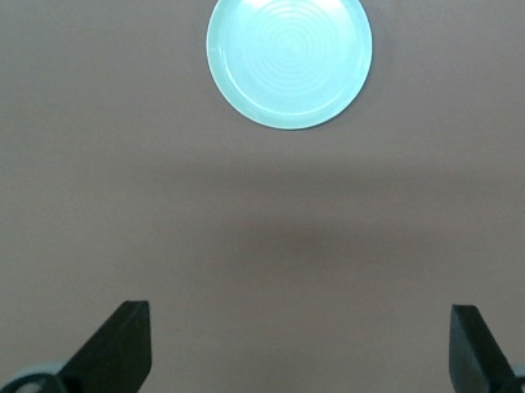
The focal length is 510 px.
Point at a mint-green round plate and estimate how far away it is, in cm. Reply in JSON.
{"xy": [287, 29], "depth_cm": 58.1}
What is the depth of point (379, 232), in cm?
61.1
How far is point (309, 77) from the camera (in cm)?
58.7
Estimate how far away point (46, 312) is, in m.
0.630
